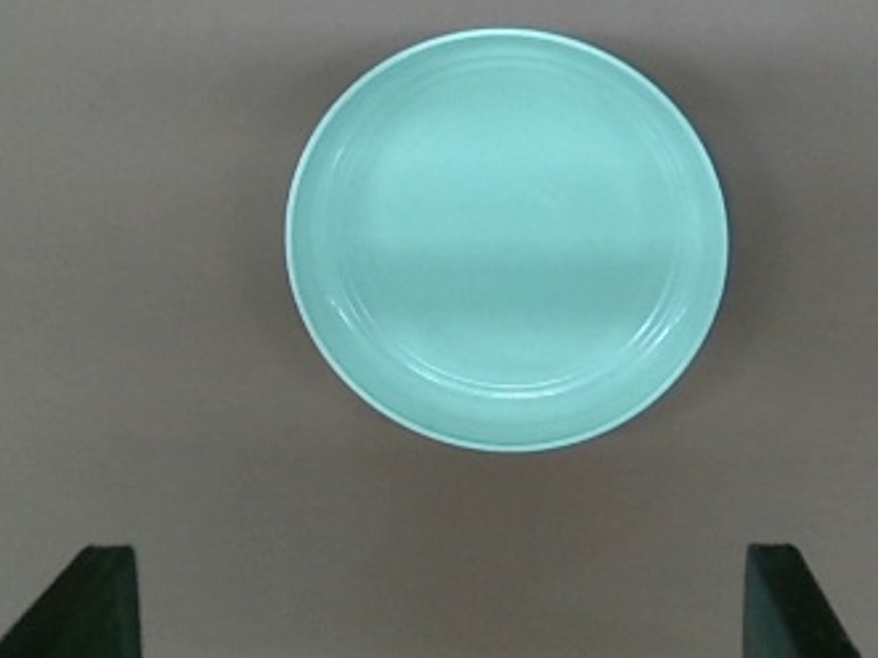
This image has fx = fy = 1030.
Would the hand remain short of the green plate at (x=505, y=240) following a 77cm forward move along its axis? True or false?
False
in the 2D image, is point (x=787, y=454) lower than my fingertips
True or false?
False
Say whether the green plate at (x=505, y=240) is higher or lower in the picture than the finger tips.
Higher
